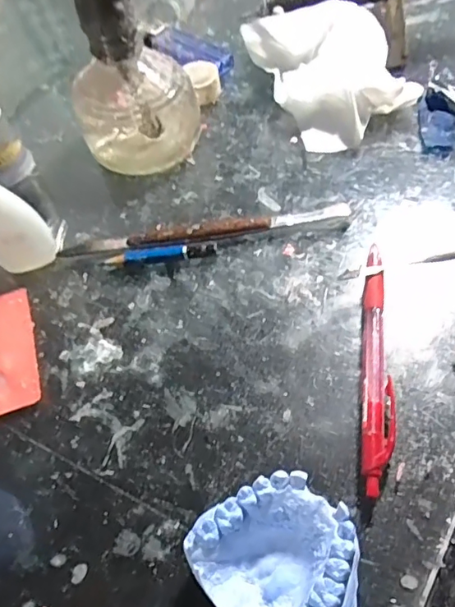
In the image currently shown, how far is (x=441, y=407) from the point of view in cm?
22.9

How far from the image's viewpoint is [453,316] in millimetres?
257

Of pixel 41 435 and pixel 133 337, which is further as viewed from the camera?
pixel 133 337

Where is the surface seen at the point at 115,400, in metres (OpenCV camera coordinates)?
(-0.056, 0.051, 0.262)

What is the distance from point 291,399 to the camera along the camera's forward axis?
0.803ft

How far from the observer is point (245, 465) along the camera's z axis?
0.23 m

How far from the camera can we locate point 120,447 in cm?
24.6

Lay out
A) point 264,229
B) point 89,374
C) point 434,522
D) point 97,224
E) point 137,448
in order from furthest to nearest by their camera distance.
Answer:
1. point 97,224
2. point 264,229
3. point 89,374
4. point 137,448
5. point 434,522

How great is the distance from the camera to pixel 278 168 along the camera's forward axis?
1.136ft

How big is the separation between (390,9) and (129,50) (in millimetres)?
180

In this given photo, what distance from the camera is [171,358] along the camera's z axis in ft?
0.89

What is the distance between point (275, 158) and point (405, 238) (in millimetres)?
109

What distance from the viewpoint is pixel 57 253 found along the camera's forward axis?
322mm

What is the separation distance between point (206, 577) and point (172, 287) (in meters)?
0.16

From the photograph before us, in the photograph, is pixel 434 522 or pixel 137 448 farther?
pixel 137 448

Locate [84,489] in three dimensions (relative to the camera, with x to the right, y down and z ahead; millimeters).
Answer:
(-67, 89, 236)

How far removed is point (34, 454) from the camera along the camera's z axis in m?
0.25

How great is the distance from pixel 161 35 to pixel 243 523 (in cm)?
38.7

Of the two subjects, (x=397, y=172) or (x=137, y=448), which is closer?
(x=137, y=448)

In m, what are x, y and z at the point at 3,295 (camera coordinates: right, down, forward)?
(-0.125, -0.001, 0.313)

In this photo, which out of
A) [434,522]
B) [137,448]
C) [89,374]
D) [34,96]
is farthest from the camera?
[34,96]

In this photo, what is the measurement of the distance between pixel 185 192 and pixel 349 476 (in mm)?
212

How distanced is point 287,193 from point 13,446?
8.40 inches
